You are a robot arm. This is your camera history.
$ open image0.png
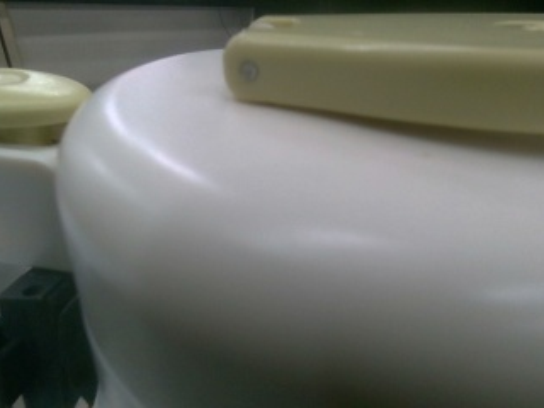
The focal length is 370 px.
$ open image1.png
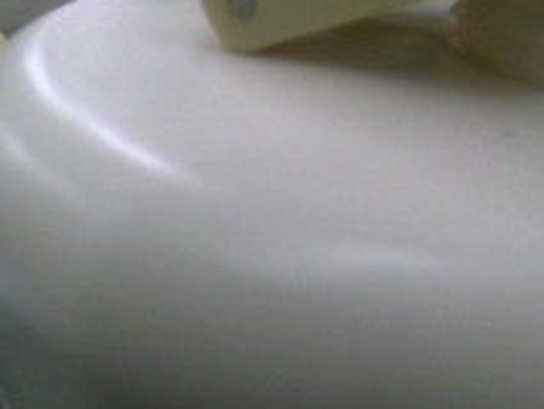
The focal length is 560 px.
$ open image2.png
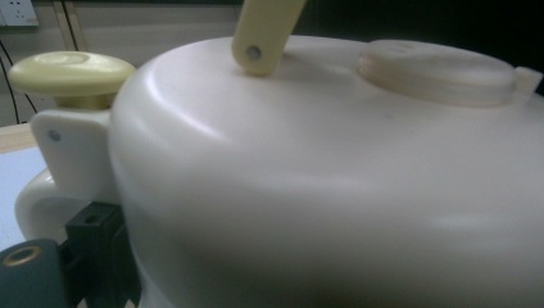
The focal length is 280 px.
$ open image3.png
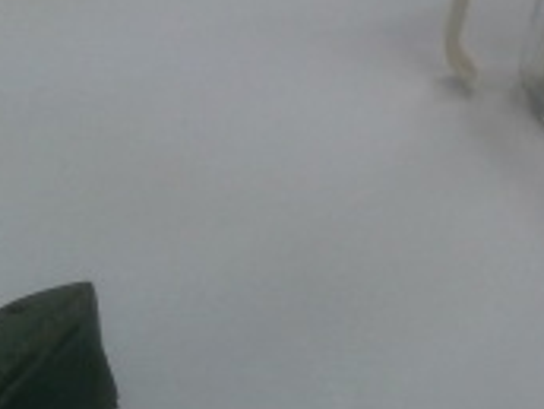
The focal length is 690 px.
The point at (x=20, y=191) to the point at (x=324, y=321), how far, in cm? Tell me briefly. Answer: 10.8 cm or so.
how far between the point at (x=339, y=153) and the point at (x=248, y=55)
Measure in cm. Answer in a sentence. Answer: It comes to 8.2 cm.
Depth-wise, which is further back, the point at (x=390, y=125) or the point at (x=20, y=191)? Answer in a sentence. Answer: The point at (x=390, y=125) is the more distant one.
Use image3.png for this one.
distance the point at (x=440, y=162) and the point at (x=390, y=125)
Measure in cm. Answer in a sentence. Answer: I'd say 3.0 cm.
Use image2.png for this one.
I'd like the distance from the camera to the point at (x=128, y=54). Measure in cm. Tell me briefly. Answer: Somewhere near 122.0 cm.
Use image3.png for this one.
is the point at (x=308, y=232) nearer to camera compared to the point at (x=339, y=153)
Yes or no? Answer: yes
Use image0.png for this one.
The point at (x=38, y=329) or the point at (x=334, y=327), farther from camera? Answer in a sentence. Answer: The point at (x=38, y=329) is further.
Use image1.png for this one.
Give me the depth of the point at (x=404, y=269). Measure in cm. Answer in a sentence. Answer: That's 4.9 cm.
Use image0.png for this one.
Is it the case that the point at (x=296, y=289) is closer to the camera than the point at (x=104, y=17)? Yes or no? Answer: yes
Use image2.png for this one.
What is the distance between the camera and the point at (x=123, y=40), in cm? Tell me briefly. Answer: Maybe 118.1 cm.
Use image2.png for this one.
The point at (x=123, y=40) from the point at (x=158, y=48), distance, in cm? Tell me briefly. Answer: About 14.7 cm, straight-line.
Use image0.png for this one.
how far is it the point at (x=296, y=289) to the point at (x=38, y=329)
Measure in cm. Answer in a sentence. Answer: My estimate is 5.2 cm.
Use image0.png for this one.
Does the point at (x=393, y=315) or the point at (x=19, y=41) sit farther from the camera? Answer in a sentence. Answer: The more distant is the point at (x=19, y=41).
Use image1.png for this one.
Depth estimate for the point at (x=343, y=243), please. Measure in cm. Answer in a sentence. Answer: Its depth is about 5.0 cm.
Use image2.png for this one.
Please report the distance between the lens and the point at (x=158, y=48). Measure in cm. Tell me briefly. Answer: About 128.2 cm from the camera.
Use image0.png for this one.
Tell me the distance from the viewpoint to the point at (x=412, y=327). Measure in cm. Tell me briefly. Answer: Around 4.3 cm.
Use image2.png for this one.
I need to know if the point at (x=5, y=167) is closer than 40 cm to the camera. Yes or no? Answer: yes
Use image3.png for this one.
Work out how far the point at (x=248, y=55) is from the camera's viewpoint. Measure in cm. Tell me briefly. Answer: Approximately 30.9 cm.
